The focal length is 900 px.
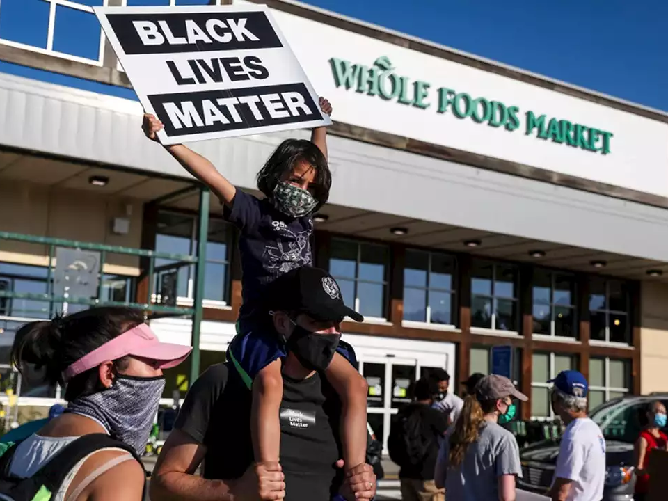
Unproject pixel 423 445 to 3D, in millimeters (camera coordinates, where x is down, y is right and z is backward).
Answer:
(1801, 824, -8339)

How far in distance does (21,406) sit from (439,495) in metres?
10.7

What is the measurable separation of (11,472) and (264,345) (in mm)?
885

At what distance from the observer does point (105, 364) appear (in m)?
2.57

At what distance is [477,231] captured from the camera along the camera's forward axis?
63.4 feet

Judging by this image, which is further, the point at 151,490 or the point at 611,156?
the point at 611,156

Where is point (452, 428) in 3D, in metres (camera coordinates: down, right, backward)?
(1.17, 0.78, -5.93)

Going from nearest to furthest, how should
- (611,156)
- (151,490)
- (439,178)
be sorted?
(151,490), (439,178), (611,156)

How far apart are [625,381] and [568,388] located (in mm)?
20663

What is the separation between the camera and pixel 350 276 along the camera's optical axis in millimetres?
20698

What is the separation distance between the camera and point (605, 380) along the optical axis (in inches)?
978

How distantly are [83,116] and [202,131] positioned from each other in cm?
1187

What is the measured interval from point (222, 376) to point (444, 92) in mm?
19309

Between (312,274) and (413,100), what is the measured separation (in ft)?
61.2

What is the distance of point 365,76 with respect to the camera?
2021 cm

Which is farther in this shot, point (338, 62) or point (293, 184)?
point (338, 62)

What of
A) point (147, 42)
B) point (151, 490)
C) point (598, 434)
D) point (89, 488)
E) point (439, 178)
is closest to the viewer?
point (89, 488)

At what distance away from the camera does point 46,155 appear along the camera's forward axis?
14.4 m

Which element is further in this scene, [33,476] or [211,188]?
[211,188]

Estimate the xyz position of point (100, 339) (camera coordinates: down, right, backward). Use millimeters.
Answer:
(256, -673, -2571)

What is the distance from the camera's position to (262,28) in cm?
373

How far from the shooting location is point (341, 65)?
19956 mm

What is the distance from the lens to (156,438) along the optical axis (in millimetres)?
16596
